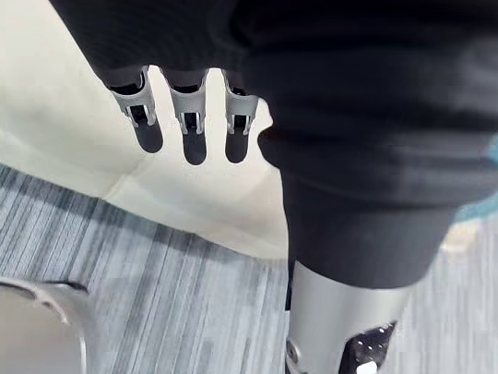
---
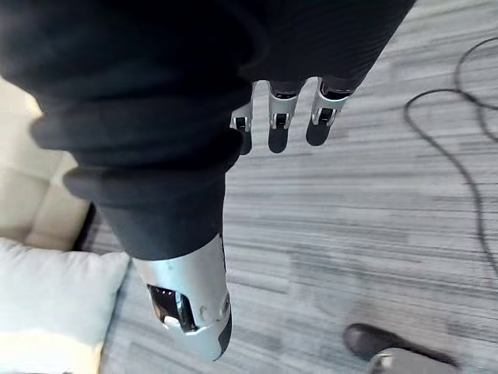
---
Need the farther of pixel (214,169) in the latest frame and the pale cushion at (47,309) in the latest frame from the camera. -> The pale cushion at (47,309) in the latest frame, it's more distant.
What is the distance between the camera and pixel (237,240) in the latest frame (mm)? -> Its depth is about 698 mm.
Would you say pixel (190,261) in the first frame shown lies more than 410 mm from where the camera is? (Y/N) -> Y
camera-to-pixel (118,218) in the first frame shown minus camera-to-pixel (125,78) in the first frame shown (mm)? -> 566 mm behind.
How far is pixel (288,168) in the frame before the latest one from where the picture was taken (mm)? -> Roughly 67 mm from the viewpoint.
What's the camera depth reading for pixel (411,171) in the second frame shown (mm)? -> It's roughly 567 mm from the lens.
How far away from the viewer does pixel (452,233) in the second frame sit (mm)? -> Roughly 491 mm.
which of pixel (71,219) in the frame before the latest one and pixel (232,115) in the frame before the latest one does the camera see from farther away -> Pixel (71,219) in the frame before the latest one is further.
